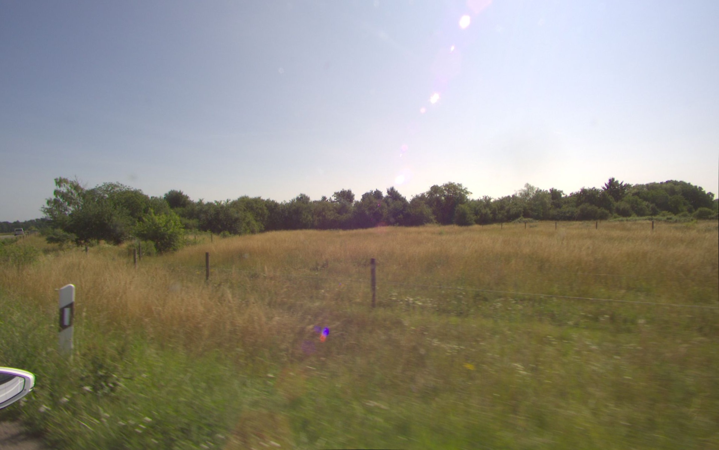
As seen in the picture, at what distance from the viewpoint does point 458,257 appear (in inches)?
665

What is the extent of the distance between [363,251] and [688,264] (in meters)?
14.7

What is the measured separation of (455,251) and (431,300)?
350 inches

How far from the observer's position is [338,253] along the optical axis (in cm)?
2178

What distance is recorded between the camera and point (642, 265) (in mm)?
13638

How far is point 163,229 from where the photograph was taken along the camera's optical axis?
2887 cm

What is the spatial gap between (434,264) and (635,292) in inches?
289

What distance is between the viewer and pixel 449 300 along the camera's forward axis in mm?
9112

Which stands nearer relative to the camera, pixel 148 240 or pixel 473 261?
pixel 473 261

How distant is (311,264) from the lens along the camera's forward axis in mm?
19638

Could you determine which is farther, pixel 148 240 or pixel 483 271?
pixel 148 240

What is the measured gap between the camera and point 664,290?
34.4 ft

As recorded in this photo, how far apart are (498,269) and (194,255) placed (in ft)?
63.2

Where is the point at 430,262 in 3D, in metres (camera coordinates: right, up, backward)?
(3.15, -1.32, -16.54)

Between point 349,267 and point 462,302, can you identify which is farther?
point 349,267

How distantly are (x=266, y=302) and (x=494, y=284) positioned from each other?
682cm

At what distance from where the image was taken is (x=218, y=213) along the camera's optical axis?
204ft

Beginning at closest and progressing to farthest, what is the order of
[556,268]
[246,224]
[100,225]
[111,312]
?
[111,312], [556,268], [100,225], [246,224]

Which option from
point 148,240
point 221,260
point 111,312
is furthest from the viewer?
point 148,240

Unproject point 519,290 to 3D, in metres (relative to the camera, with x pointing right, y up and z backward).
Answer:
(4.71, -1.66, -10.81)

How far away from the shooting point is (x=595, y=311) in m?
8.56

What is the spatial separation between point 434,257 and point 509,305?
874cm

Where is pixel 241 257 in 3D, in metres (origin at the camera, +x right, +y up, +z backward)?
(-7.86, -1.66, -24.43)
